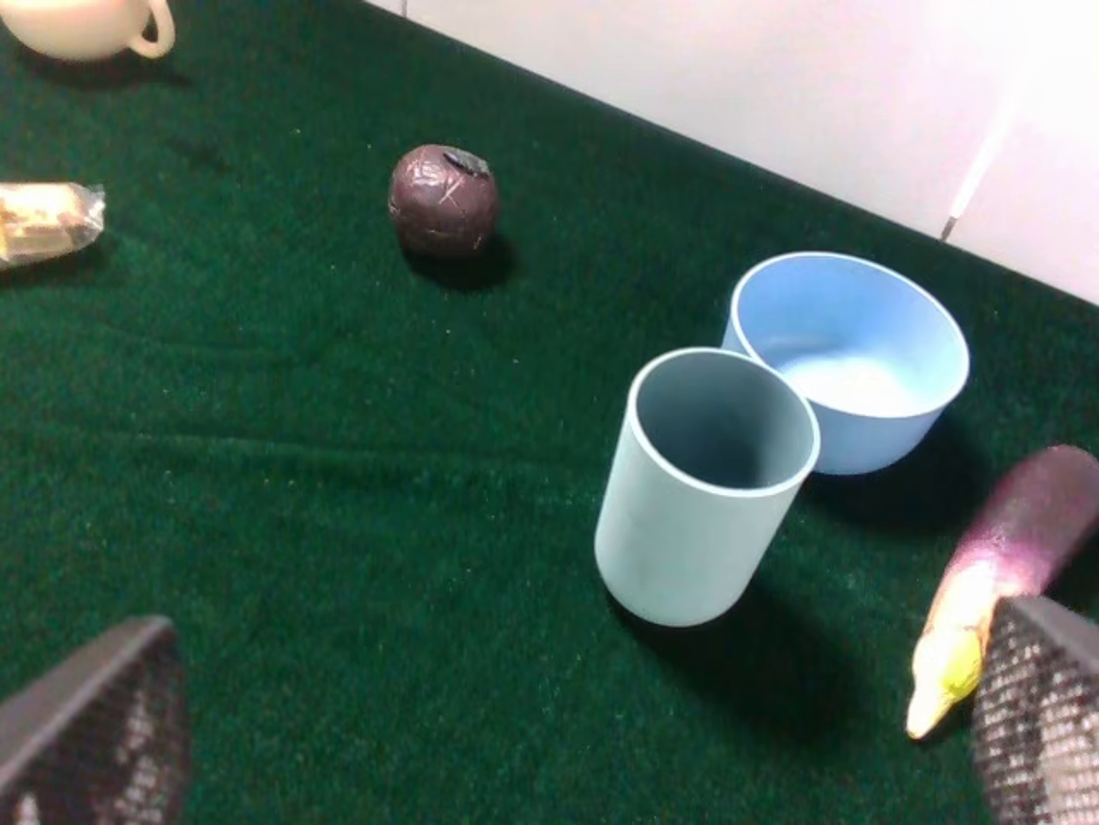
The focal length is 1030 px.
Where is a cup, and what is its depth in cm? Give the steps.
Location: (718, 439)
Edges: (674, 626), (739, 355)
Size in the image = √((739 − 674)² + (626 − 355)²) = 279 px
Physical size ≈ 11.3 cm
Distance = focal length × physical size / size in the image = 1030 × 11.3 / 279 = 41.7 cm
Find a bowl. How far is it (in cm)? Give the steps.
Location: (861, 339)
Edges: (780, 256), (919, 441)
Size in the image = √((919 − 780)² + (441 − 256)²) = 231 px
Physical size ≈ 11.4 cm
Distance = focal length × physical size / size in the image = 1030 × 11.4 / 231 = 50.8 cm
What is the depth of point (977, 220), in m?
0.635
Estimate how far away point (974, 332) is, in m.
0.586
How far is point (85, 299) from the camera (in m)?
0.520
